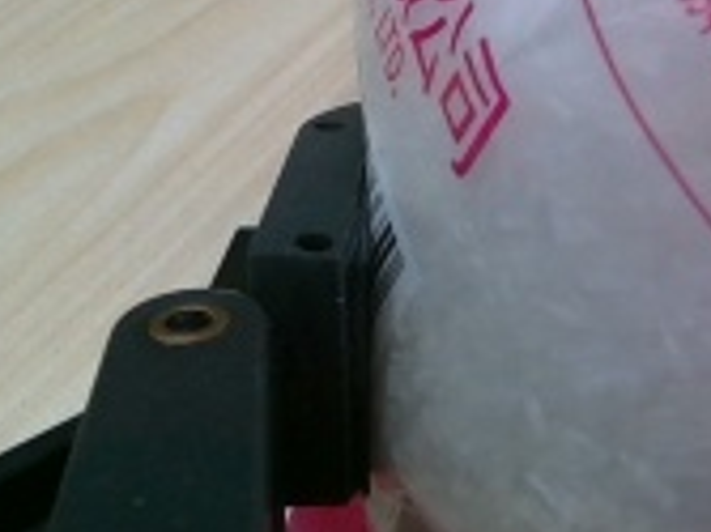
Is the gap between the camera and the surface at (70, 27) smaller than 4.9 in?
No

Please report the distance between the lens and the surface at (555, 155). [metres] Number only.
0.070

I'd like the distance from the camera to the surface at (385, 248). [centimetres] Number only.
8.6

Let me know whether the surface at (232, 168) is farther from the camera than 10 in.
No

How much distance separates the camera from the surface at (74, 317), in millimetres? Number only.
171

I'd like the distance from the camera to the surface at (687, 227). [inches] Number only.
2.4

